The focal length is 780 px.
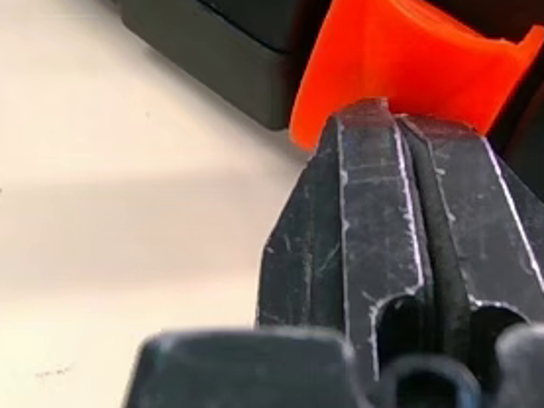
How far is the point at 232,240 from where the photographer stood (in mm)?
154

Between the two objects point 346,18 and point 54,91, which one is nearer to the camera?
point 346,18

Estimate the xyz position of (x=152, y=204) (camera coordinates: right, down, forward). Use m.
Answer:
(-0.023, 0.000, 0.156)

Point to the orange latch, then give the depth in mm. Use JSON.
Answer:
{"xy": [417, 44], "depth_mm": 101}

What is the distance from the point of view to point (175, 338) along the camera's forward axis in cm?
5.8

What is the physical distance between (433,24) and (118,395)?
8.1cm

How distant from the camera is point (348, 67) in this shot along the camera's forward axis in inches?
4.49

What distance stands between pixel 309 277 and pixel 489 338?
1.6 cm

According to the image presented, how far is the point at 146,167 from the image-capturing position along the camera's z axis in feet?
0.527

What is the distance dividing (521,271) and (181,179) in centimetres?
10.3

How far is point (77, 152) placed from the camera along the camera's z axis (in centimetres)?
16.1

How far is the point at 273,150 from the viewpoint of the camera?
16.6 cm

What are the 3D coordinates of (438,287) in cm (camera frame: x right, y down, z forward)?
(1.4, 0.7, 6.6)

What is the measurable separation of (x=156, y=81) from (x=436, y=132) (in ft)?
0.312

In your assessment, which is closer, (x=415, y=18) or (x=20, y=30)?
(x=415, y=18)

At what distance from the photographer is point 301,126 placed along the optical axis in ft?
0.446

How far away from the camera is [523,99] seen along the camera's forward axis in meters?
0.105

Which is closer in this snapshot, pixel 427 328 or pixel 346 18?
pixel 427 328
